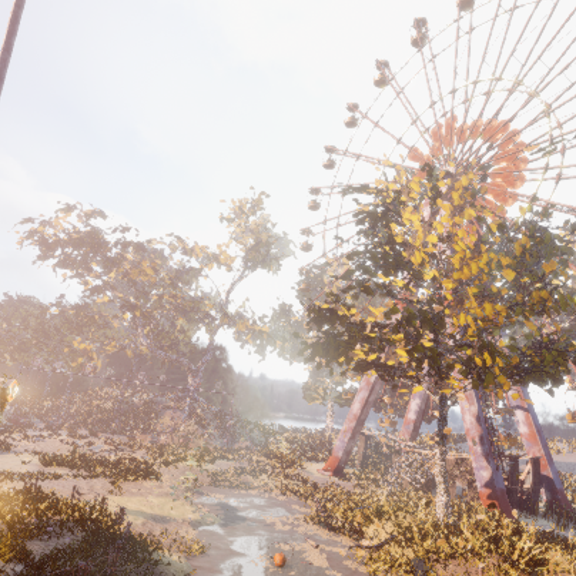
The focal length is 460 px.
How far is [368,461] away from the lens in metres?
39.3

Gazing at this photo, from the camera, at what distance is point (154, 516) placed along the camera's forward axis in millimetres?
19541

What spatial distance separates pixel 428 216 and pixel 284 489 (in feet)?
85.6

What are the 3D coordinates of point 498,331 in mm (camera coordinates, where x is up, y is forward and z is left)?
(-2604, 26623, -12045)

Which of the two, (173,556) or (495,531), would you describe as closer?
(173,556)

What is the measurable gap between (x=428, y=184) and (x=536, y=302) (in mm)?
7886

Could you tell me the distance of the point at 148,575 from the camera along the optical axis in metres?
13.3

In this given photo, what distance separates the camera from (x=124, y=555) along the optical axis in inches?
541

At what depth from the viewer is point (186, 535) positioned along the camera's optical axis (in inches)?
708

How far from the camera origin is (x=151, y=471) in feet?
95.8

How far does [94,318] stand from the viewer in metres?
63.1

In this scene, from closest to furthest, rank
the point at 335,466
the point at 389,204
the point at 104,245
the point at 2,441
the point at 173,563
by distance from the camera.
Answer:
the point at 173,563, the point at 389,204, the point at 2,441, the point at 335,466, the point at 104,245

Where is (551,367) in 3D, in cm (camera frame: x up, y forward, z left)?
(-373, 2132, -1210)

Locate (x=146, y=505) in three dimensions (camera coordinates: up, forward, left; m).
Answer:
(-10.33, 20.67, 6.75)

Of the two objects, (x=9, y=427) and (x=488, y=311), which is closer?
(x=488, y=311)

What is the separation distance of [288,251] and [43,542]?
5887cm

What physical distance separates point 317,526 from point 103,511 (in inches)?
433

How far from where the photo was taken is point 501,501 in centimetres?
2804

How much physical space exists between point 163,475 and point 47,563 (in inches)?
688

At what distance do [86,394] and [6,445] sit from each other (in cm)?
3604

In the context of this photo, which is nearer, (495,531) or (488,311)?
(488,311)

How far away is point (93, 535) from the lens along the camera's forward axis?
13883 mm

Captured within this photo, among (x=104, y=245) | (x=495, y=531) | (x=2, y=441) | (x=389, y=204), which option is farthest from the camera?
(x=104, y=245)
